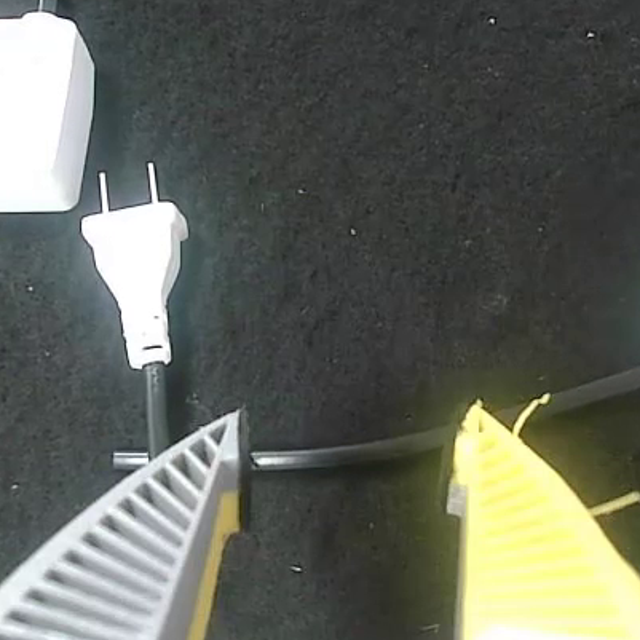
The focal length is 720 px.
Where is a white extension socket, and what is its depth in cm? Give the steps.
Location: (10, 150)
Opposite edges: (0, 210), (32, 13)
Size in pixels = sqrt((32 - 0)^2 + (210 - 13)^2) = 200 px
Physical size: about 5.5 cm
Distance from the camera = focal length * physical size / size in pixels = 720 * 5.5 / 200 = 19.8 cm
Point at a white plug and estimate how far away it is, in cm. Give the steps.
Location: (134, 240)
Opposite edges: (104, 278), (179, 251)
Size in pixels = sqrt((179 - 104)^2 + (278 - 251)^2) = 80 px
Physical size: about 1.9 cm
Distance from the camera = focal length * physical size / size in pixels = 720 * 1.9 / 80 = 17.1 cm
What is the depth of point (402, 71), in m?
0.212
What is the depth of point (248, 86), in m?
0.214
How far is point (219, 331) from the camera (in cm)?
18.6
